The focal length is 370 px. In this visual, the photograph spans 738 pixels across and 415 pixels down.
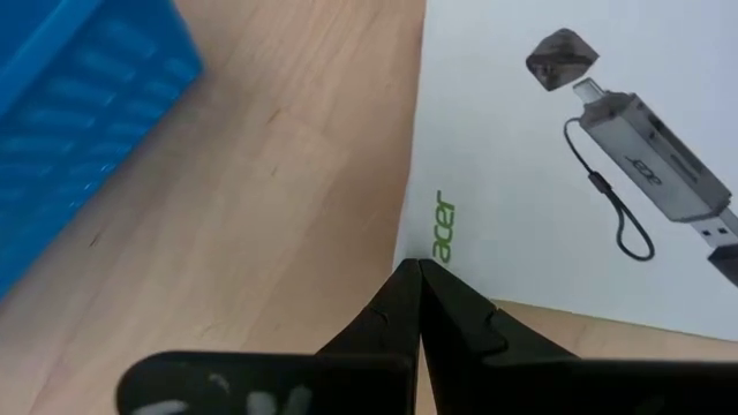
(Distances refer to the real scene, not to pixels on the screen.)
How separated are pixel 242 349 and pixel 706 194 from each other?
0.450 feet

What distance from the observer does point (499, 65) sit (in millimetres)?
104

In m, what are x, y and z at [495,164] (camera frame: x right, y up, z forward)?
(0.034, 0.013, 0.105)

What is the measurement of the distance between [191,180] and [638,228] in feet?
0.410

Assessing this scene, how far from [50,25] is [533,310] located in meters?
0.125

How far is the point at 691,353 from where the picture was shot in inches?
4.33

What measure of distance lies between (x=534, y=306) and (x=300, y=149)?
7.9cm

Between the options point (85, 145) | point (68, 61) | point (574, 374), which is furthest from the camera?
point (85, 145)

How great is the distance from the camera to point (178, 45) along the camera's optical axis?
0.091 meters

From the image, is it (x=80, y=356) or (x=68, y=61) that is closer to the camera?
(x=68, y=61)

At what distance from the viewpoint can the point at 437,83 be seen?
10.2 cm

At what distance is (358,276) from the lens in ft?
0.330

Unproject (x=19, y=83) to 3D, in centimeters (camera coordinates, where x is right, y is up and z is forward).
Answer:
(-6.2, 2.3, 6.5)

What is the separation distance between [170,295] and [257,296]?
2.3cm

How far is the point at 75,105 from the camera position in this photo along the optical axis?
8.0 centimetres

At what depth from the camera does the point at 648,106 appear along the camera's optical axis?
10.5 centimetres

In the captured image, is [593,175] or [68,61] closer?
[68,61]

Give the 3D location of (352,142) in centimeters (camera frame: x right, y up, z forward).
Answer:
(-0.5, 1.8, 9.9)

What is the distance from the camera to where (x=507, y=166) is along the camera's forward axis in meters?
0.105

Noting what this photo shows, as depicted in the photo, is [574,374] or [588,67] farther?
[588,67]

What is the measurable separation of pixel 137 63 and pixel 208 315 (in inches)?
2.52

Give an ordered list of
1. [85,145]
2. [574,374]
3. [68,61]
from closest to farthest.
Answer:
[574,374]
[68,61]
[85,145]

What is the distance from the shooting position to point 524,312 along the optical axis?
0.349ft
